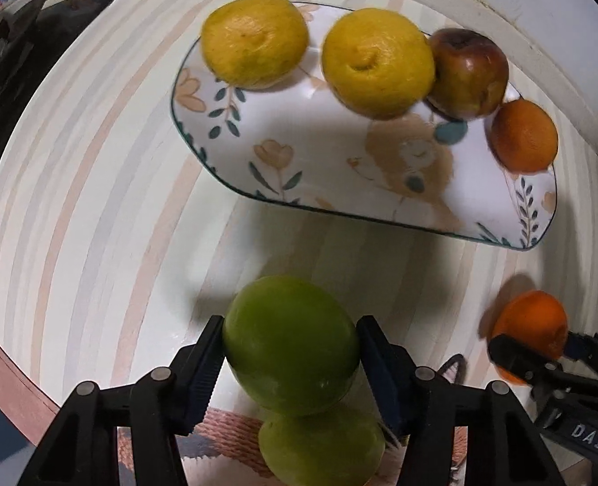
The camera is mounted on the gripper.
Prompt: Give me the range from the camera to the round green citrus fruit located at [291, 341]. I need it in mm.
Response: 86

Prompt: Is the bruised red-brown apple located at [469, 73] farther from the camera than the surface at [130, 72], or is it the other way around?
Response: surface at [130, 72]

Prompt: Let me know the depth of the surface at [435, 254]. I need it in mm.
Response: 156

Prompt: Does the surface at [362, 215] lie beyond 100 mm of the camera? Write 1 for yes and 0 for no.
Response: 1

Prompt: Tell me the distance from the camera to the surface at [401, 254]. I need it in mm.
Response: 154

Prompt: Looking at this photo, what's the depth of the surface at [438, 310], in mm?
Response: 152

